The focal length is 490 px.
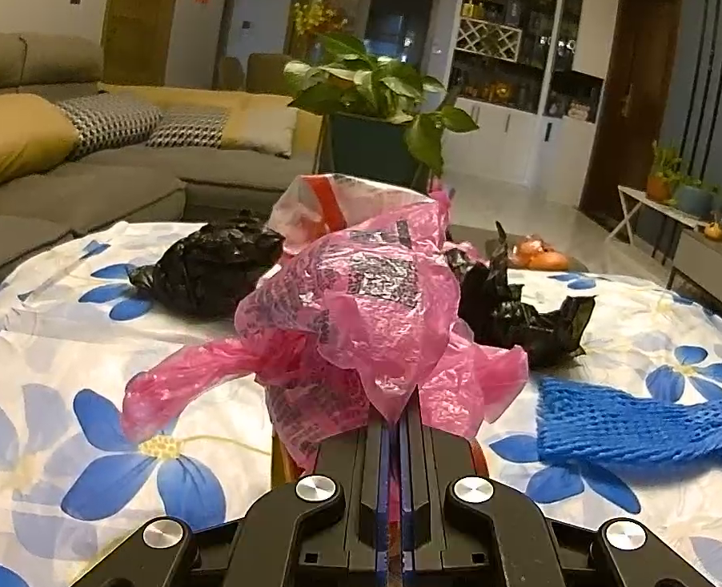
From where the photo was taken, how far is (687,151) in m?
2.62

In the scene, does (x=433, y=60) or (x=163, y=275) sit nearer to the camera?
(x=163, y=275)

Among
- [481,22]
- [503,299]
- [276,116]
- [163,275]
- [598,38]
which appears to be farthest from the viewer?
[481,22]

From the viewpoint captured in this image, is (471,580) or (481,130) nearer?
(471,580)

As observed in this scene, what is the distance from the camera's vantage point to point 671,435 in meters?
0.26

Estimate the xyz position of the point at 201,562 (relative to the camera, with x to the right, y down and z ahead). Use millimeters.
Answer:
(-28, 46, 71)

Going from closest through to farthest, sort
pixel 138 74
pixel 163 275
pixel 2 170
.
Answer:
pixel 163 275, pixel 2 170, pixel 138 74

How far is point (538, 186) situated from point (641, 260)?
81.14 inches

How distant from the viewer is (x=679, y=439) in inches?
10.23

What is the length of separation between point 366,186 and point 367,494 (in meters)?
0.32

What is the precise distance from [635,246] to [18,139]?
356.5cm

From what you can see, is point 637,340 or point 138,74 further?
point 138,74

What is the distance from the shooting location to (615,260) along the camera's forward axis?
2731mm

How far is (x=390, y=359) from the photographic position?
0.11 meters

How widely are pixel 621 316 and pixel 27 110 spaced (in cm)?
175.0

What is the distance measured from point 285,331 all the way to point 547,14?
17.672 feet

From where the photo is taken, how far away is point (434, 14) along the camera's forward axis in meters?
4.41

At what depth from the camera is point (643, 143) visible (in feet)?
10.66

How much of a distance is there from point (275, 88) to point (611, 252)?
236.4 centimetres

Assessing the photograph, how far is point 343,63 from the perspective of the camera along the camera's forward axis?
1.991 ft

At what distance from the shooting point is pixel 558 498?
0.771 feet

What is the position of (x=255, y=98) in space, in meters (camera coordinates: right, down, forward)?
(-0.521, -0.934, 2.201)

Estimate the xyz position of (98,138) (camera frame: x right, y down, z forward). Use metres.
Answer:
(-1.038, -0.591, 1.643)
